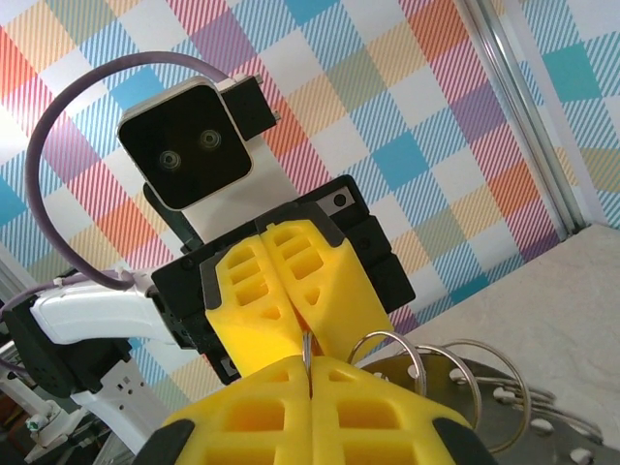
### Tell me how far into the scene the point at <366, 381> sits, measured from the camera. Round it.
The camera is 8 centimeters from the point at <366, 381>.

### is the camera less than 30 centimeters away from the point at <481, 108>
Nope.

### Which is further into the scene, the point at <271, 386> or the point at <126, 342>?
The farther one is the point at <126, 342>.

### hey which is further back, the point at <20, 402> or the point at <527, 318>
The point at <20, 402>, I'd say.

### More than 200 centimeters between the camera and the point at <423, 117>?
Nope.

